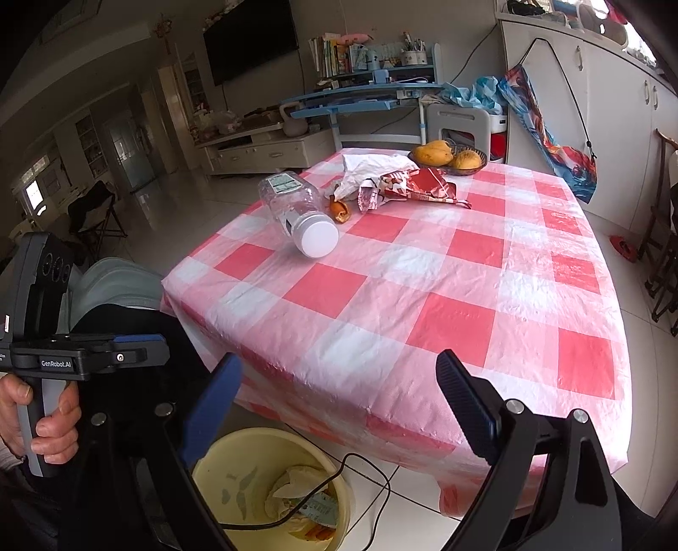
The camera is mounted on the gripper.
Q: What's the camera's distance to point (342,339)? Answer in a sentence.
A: Point (342,339) has a depth from the camera of 18.5 cm.
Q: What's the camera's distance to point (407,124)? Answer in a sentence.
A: Point (407,124) has a depth from the camera of 130.2 cm.
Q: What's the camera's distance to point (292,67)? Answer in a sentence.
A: Point (292,67) has a depth from the camera of 142.1 cm.
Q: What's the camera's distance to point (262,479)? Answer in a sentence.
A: Point (262,479) has a depth from the camera of 37.2 cm.
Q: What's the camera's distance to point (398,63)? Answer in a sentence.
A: Point (398,63) has a depth from the camera of 105.0 cm.
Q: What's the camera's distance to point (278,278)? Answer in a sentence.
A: Point (278,278) has a depth from the camera of 25.0 cm.
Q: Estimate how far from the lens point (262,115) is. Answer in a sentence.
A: Looking through the camera, point (262,115) is about 154.7 cm away.
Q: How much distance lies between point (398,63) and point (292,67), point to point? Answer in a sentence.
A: The vector from point (398,63) to point (292,67) has a length of 85.9 cm.
